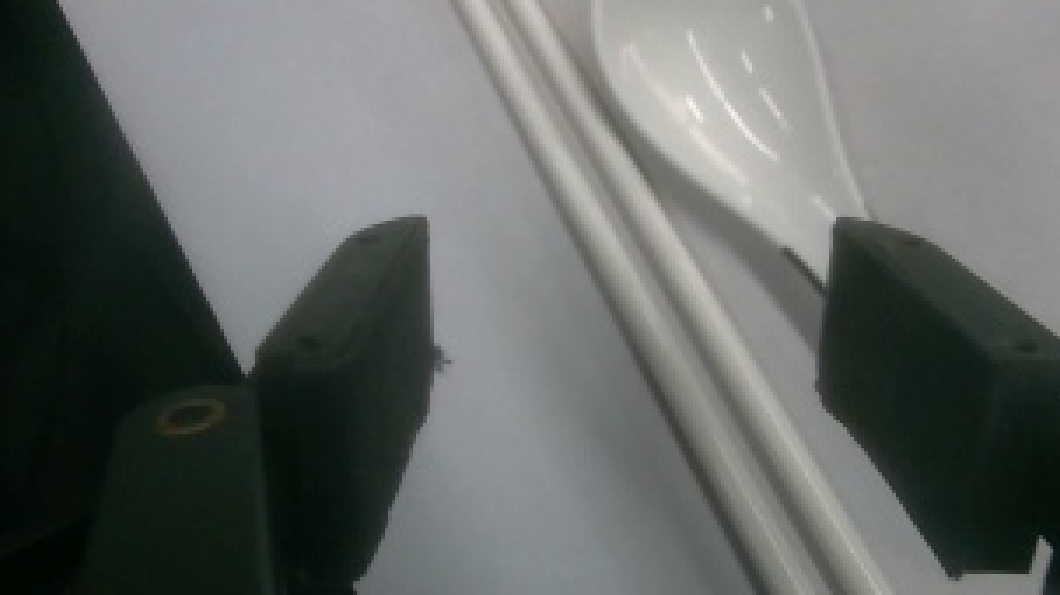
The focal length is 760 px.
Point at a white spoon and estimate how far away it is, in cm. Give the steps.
Pixel: (704, 47)
Endpoints: (672, 160), (805, 26)
Apparent span = √((805 − 672)² + (160 − 26)²) = 189 px
True span ≈ 3.9 cm
Distance from the camera = focal length × true span ÷ apparent span = 760 × 3.9 ÷ 189 = 15.7 cm
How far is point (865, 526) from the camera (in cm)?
14.2
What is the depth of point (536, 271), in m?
0.15
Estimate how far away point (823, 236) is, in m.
0.14
